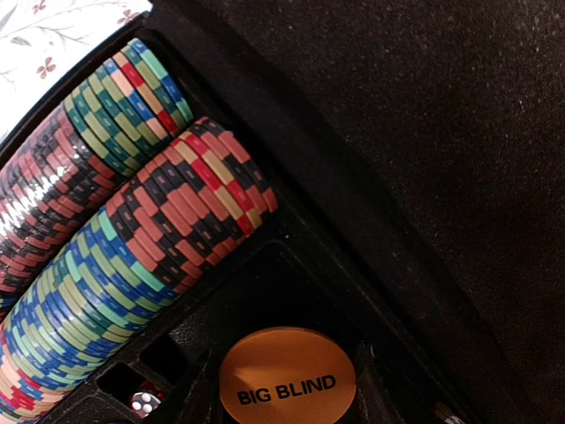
Expressed in the hand's own frame, the displacement to the red die at 142,404 is 56mm left, 20mm down and 11mm back.
The end-effector-frame vertical offset from the gripper line to the chip rows at 132,247 comes out to 46mm up.
From the hand's current position, the chip rows at 132,247 are to the left.
